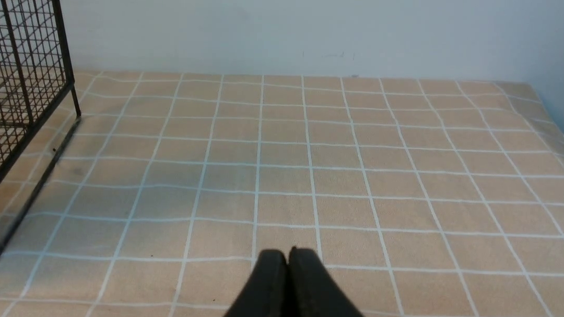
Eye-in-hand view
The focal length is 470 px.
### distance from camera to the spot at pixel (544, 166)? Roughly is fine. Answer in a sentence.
From the viewpoint of this photo, the spot at pixel (544, 166) is 17 inches away.

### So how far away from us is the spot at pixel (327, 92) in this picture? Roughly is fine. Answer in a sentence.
The distance between the lens and the spot at pixel (327, 92) is 21 inches.

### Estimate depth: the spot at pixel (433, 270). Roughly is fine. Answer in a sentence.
The spot at pixel (433, 270) appears at a camera distance of 13 inches.

